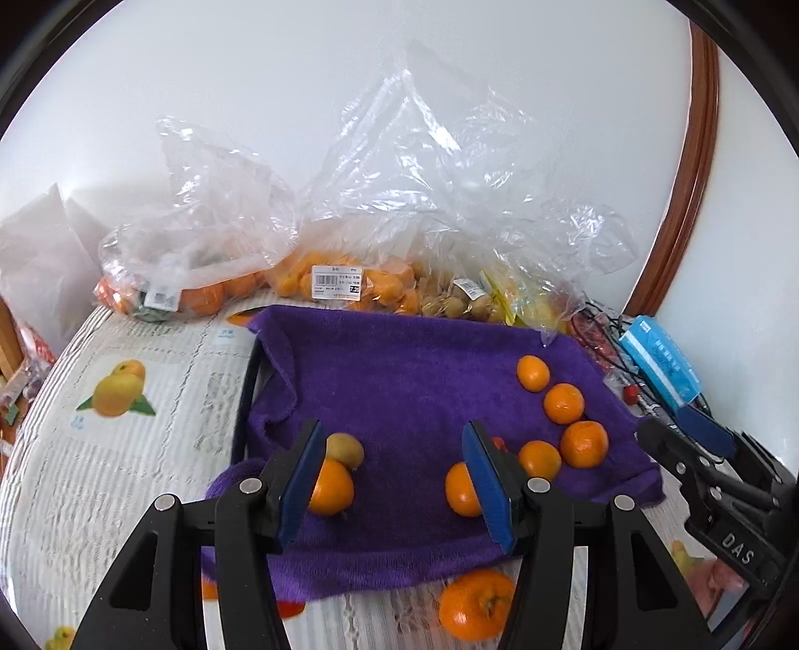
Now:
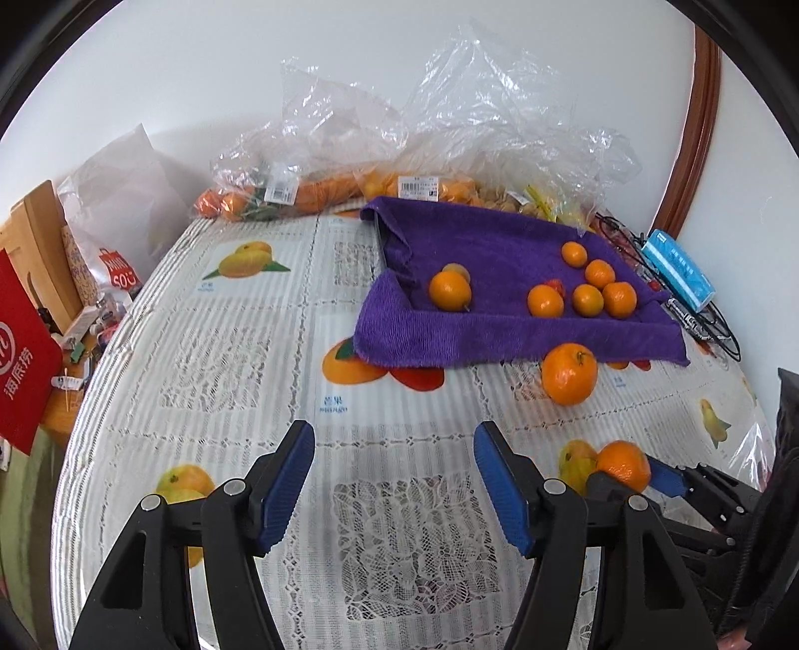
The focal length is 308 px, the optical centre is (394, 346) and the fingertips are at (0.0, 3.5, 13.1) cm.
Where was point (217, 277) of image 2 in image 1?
[89, 410]
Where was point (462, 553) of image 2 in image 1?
out of view
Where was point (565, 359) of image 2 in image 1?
[468, 606]
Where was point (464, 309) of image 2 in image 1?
[338, 521]
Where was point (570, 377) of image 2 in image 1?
[469, 627]
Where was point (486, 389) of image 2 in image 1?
[359, 621]
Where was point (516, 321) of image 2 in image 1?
[397, 559]
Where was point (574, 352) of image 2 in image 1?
[484, 595]
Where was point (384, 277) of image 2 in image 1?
[220, 482]
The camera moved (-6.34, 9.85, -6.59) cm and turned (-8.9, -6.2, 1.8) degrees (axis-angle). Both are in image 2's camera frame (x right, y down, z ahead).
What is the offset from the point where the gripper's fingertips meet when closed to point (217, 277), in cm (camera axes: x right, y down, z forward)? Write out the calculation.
Same point in image 1: (89, 410)
Lens distortion: too large to triangulate
Estimated depth: about 25.0 cm
Right of the camera: about -16.7 cm
Down from the camera: about -6.5 cm
From the fingertips = (right, down, depth) - fingertips = (-16.7, -6.5, 25.0) - (0.0, 3.5, 13.1) = (-16.7, -10.0, 11.9) cm
If I closed now, would that point be between the fingertips? no
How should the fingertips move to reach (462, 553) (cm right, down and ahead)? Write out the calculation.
Same point in image 1: out of view, so can't triangulate
Estimated depth: about 12.4 cm
Right of the camera: about 3.4 cm
Down from the camera: about 10.2 cm
From the fingertips = (right, down, depth) - fingertips = (3.4, 10.2, 12.4) - (0.0, 3.5, 13.1) = (3.4, 6.7, -0.7) cm
If I closed now, would that point be between the fingertips? no
